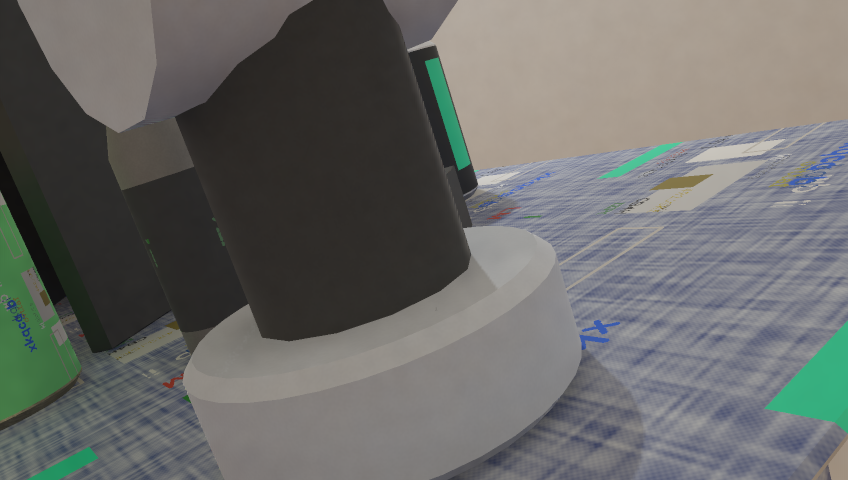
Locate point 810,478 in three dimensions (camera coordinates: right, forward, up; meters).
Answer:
(0.069, 0.122, -0.042)

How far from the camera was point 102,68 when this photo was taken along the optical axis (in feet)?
0.51

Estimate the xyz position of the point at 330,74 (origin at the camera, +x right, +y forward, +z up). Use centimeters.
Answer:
(-2.1, 15.5, 3.7)

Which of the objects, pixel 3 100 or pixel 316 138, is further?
pixel 3 100

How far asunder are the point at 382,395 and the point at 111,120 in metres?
0.09

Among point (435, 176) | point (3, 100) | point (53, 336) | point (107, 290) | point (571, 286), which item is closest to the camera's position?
point (435, 176)

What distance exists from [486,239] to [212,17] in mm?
102

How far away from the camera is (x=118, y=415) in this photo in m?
0.27

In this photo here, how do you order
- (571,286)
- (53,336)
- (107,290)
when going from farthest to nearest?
(107,290), (53,336), (571,286)

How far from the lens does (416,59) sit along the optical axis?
446 millimetres

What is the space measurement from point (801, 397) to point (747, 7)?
2608 mm

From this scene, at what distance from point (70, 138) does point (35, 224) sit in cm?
5.2

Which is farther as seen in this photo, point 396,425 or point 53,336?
point 53,336

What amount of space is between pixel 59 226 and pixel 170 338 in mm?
81

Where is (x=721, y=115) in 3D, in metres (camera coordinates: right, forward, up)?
(1.097, 2.538, 0.459)

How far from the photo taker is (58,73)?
17.6cm

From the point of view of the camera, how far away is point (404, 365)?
14.4 cm

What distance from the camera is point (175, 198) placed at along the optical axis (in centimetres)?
28.1

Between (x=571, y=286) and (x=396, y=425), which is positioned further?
(x=571, y=286)

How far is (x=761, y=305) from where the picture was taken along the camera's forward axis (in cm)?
18.7

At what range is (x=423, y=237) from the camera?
16.8 centimetres

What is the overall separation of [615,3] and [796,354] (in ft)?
8.72

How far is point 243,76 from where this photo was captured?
0.496 feet
